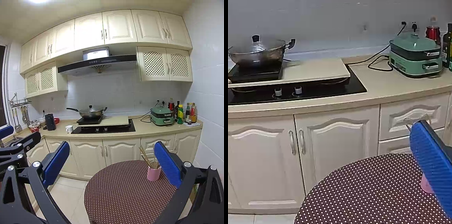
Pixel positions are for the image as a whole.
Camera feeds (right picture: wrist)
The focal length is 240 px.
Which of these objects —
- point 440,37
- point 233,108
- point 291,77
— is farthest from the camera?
point 440,37

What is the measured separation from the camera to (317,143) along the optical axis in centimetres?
115.5

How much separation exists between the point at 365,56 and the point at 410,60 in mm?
414

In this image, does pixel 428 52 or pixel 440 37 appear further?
pixel 440 37

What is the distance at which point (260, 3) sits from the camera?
1.313m

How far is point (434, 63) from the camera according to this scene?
3.936 feet

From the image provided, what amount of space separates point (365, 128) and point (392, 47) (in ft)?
1.772

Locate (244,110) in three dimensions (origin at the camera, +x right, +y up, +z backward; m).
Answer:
(-0.420, -0.003, -1.020)

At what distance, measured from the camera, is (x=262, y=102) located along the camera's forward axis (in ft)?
3.558

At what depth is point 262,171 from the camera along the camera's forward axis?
1.192m

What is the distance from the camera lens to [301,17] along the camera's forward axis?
1400 mm

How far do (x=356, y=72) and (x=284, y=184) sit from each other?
0.753m

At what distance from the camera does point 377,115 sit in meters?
1.138

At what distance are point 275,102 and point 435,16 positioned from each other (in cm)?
123.8

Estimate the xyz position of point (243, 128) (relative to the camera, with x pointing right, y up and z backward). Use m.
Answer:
(-0.443, -0.089, -1.056)

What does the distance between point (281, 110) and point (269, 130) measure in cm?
12.1

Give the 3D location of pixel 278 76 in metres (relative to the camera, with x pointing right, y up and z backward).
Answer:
(-0.293, 0.165, -1.115)

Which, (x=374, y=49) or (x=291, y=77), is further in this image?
(x=374, y=49)

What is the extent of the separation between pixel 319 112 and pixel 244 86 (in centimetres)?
38.1

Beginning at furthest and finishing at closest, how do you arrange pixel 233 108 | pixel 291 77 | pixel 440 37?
pixel 440 37, pixel 291 77, pixel 233 108

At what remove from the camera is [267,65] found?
1165mm

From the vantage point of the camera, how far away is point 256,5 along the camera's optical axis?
131.4 centimetres

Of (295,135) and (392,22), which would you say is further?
(392,22)
